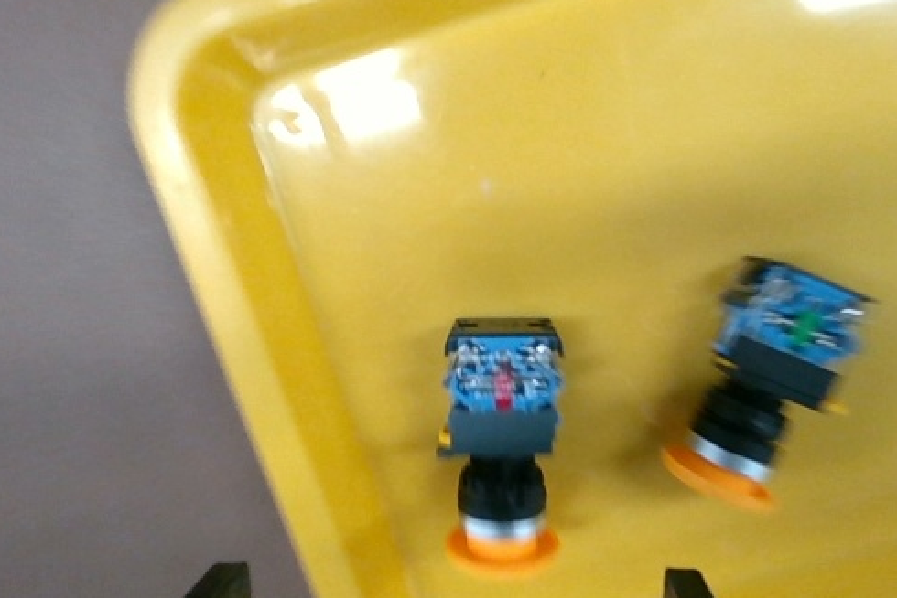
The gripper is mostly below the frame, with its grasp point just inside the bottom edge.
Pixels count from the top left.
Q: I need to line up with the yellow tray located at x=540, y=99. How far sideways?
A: Should be 2.1 cm to the right.
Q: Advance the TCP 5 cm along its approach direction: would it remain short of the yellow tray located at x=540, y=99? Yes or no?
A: yes
